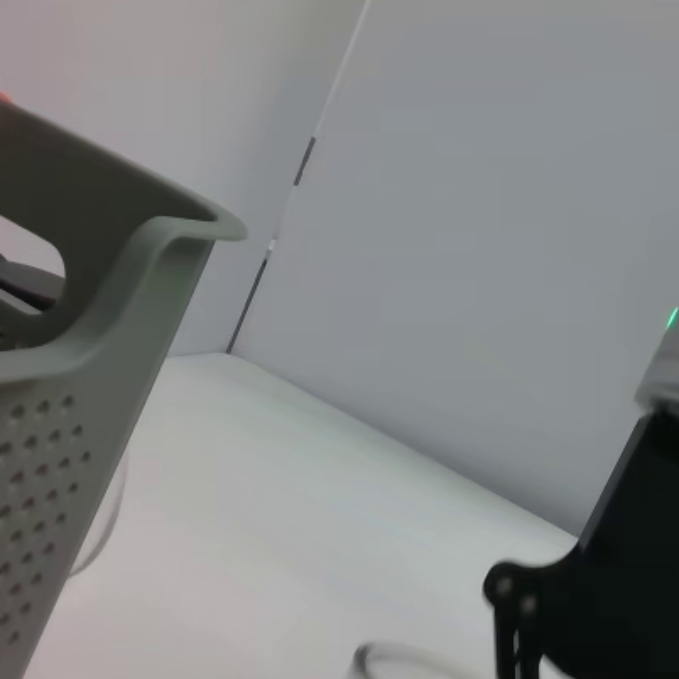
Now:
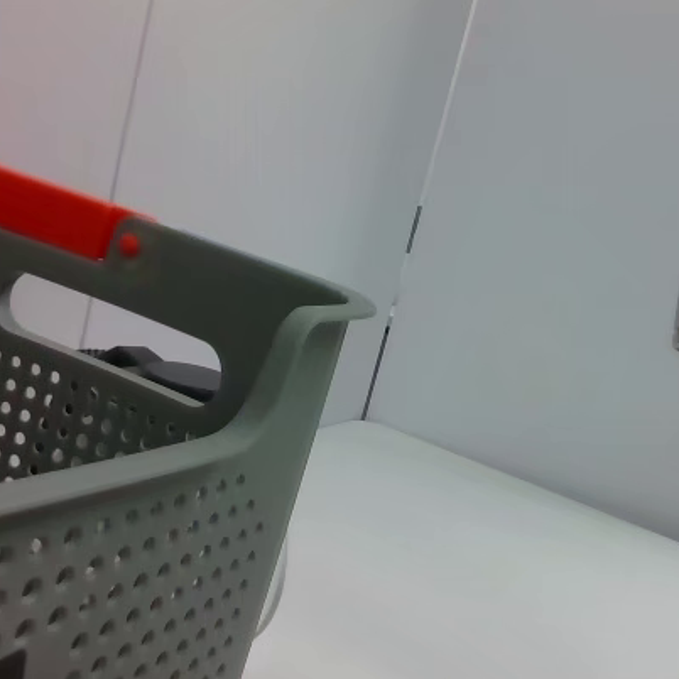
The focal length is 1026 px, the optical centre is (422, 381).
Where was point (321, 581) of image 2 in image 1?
[159, 518]
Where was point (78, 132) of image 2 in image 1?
out of view
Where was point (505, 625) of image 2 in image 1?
[348, 581]
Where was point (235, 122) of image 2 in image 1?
[121, 13]
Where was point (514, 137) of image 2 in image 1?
[419, 81]
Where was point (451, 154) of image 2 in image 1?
[352, 89]
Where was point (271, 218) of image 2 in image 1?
[150, 125]
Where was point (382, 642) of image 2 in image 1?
[216, 588]
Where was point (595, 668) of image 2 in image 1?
[433, 632]
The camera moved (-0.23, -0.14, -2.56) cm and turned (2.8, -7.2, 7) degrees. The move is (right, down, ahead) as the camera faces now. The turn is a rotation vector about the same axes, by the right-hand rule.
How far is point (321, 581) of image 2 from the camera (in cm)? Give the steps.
Match in image 1: (159, 518)
Lens distortion: small
Corrected for the turn = (159, 518) rotated by (-2.8, 7.2, -7) degrees = (312, 589)
Shift in x = 312 - 321 = -9 px, too small to triangulate
Estimated depth ≈ 58.5 cm
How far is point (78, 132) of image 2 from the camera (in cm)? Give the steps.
Match in image 1: out of view, so can't triangulate
Estimated depth ≈ 55.0 cm
